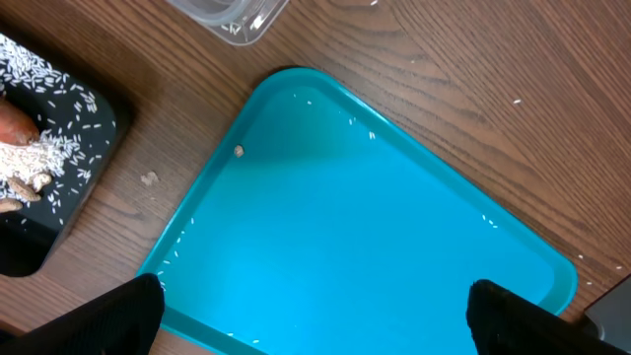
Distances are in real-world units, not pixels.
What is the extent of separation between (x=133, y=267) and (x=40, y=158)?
0.427 feet

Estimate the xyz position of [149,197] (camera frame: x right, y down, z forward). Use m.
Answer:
(-0.159, 0.018, 0.302)

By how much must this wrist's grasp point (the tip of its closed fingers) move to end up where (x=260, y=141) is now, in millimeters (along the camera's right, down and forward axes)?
(-49, -67, 195)

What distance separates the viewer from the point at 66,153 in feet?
0.907

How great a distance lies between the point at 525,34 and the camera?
28.0cm

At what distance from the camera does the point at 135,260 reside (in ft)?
1.056

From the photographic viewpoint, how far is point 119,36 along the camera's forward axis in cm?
25.8

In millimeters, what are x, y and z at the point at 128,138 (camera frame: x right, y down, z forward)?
(-168, -36, 284)

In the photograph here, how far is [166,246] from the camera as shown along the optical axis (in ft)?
1.026

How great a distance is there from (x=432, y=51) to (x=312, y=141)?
0.432 feet

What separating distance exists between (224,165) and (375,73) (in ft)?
0.521

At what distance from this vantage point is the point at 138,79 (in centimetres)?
27.0

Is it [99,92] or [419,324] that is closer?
[99,92]

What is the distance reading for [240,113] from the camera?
10.60 inches

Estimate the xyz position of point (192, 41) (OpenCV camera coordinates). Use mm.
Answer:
(-102, -113, 263)

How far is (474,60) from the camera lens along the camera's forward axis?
0.933 feet

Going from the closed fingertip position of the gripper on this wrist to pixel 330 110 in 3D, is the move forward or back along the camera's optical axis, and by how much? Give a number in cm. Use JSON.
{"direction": "forward", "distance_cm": 19.0}

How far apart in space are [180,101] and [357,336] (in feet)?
1.028

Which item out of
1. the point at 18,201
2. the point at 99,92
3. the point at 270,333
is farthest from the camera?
the point at 270,333

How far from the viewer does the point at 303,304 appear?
1.145 feet

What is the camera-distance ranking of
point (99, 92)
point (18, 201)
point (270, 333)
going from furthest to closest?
point (270, 333) > point (18, 201) > point (99, 92)

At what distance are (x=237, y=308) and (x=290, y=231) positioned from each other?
10.9 cm

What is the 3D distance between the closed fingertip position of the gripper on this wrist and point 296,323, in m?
0.292

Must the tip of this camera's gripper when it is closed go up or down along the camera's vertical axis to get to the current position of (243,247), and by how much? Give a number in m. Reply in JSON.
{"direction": "down", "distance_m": 0.035}

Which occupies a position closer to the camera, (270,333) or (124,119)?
(124,119)

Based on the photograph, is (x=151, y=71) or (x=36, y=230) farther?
(x=36, y=230)

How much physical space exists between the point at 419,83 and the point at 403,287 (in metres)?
0.216
